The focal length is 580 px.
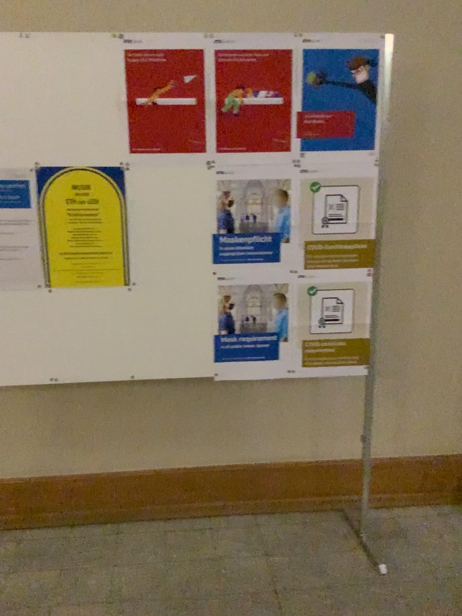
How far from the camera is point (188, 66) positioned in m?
1.93

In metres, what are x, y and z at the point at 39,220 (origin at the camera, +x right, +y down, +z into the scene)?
(-0.66, -0.30, 1.99)

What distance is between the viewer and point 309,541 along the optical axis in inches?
94.2

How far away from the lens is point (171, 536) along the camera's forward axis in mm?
2423

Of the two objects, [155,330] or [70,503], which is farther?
[70,503]

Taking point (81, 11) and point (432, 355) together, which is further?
point (432, 355)

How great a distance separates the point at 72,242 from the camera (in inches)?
79.6

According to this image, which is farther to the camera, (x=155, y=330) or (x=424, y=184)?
(x=424, y=184)

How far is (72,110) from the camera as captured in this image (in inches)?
75.6

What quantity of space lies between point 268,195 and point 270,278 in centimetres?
30

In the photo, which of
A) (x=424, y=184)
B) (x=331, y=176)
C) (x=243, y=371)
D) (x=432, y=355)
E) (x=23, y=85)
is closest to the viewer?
(x=23, y=85)

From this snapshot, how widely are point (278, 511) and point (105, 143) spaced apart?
171cm

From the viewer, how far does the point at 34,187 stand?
6.44 ft

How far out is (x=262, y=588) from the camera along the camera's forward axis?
2.12 m

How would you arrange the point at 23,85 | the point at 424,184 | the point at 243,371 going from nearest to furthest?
the point at 23,85 < the point at 243,371 < the point at 424,184

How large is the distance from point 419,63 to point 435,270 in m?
0.83

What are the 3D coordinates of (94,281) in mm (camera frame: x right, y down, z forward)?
(-486, -97, 2062)

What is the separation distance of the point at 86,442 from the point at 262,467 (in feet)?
2.56

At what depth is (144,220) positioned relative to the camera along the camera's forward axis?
2.03 m

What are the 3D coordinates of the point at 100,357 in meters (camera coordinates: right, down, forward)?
(-0.48, 0.18, 2.14)

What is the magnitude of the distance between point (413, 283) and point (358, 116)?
2.62ft

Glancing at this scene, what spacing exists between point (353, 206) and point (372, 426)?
1.06 meters

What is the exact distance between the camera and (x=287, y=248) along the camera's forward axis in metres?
2.11
